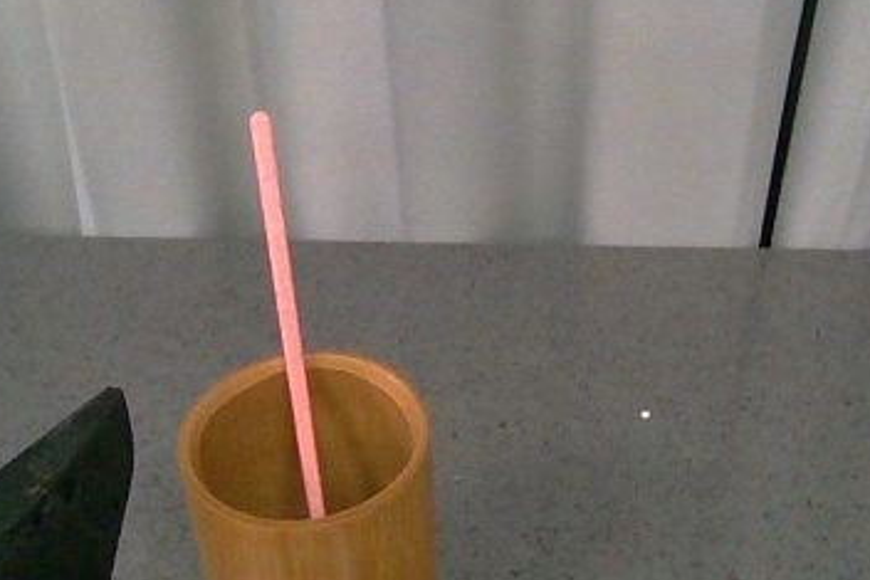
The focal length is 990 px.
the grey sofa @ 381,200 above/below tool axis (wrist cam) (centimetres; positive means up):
grey sofa not visible
measured fingertip distance to the holder (centimetres):
21
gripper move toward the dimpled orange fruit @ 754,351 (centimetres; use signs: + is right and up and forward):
no dimpled orange fruit in view
